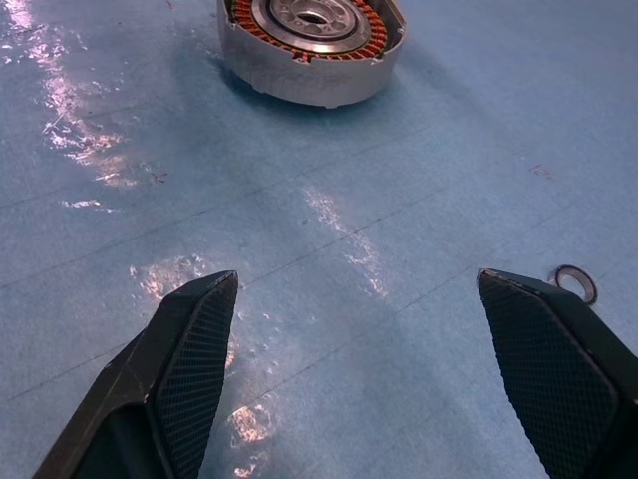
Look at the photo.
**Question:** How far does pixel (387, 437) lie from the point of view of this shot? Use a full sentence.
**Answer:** The estimated depth of pixel (387, 437) from the camera is 12.9 centimeters.

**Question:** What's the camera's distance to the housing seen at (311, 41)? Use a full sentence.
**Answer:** The distance between the lens and the housing seen at (311, 41) is 18.9 centimeters.

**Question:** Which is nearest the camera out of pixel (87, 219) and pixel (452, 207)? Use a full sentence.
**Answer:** Comparing pixel (87, 219) and pixel (452, 207), the smaller distance from the camera belongs to pixel (87, 219).

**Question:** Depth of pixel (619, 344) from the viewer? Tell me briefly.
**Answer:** Pixel (619, 344) lies at roughly 6.5 centimeters from the camera.

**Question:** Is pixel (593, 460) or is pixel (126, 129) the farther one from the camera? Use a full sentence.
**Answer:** Of pixel (593, 460) and pixel (126, 129), the one sitting further away is pixel (126, 129).

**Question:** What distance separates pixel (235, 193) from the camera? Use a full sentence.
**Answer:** The distance from the camera to pixel (235, 193) comes out to 17.0 centimeters.

